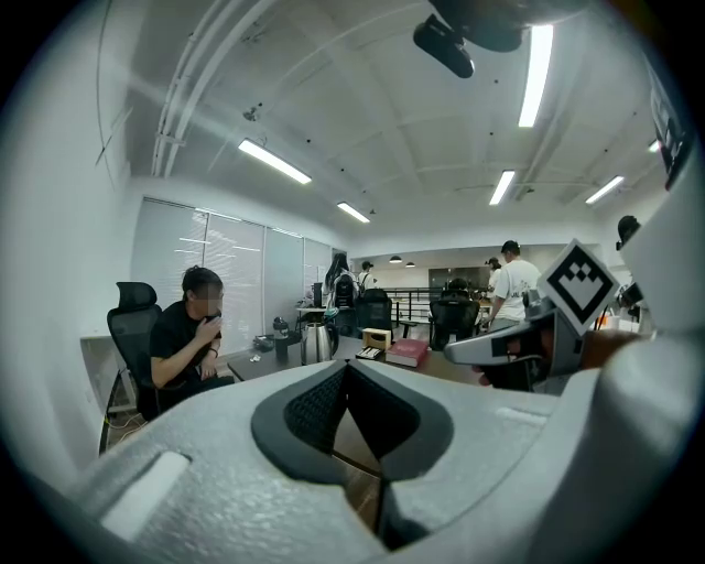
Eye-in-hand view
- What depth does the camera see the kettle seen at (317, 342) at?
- Estimated at 0.75 m.
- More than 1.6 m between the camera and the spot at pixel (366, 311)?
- yes
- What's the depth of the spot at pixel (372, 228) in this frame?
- About 5.11 m from the camera.
